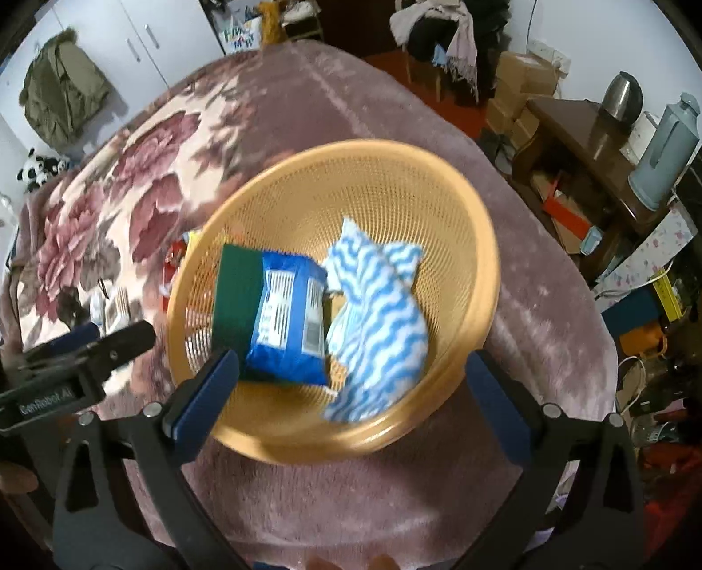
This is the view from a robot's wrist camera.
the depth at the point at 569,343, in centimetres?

About 21.3 centimetres.

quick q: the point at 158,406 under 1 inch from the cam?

No.

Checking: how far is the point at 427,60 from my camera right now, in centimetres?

About 101.0 centimetres.

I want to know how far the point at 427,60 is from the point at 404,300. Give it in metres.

About 1.474 metres.

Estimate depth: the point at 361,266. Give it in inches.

About 8.1 inches.

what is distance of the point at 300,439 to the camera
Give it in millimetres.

About 137 millimetres.

